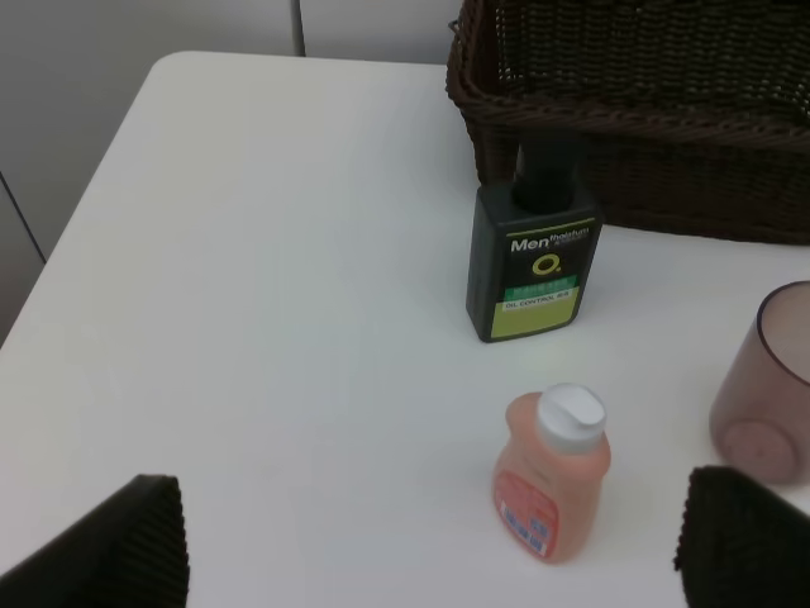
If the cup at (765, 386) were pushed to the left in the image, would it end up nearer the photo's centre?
Yes
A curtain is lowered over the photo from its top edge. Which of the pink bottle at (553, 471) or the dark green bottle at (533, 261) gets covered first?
The dark green bottle
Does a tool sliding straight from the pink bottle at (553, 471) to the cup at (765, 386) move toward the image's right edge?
Yes
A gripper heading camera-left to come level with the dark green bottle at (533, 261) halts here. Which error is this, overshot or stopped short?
Overshot
